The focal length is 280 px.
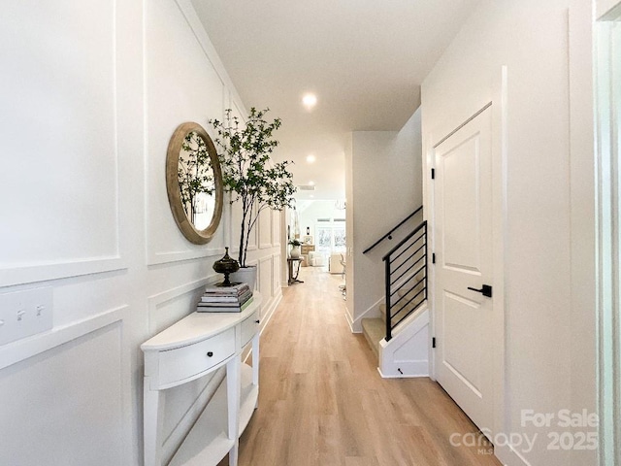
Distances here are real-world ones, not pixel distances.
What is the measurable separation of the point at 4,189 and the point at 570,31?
194 cm

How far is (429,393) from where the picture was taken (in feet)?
7.28

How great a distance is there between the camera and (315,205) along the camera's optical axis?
13.8m

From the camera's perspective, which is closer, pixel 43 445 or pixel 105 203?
pixel 43 445

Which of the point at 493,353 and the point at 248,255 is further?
the point at 248,255

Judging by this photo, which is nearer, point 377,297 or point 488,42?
point 488,42

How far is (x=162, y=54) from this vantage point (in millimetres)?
1416

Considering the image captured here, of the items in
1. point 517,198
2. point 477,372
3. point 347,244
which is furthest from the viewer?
point 347,244

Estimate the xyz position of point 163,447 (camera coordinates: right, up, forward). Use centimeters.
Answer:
(-71, -103, 136)

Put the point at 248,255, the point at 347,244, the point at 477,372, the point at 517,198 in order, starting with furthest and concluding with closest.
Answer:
the point at 347,244 → the point at 248,255 → the point at 477,372 → the point at 517,198

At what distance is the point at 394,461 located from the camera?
5.05 ft

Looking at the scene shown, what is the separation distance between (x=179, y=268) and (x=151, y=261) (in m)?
0.29

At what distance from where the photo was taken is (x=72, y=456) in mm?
876

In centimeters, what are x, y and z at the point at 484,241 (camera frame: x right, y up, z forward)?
(107, -5, 173)

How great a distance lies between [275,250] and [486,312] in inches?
150

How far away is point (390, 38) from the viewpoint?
80.2 inches

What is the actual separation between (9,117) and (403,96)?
299 centimetres

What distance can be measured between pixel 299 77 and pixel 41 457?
2.72 m

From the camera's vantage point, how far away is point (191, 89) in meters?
1.75

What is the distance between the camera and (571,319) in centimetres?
112

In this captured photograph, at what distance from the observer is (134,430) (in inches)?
45.6

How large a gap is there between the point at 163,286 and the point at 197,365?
43cm

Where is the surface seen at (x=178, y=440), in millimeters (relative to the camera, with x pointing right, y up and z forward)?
(-700, -1095, 1493)
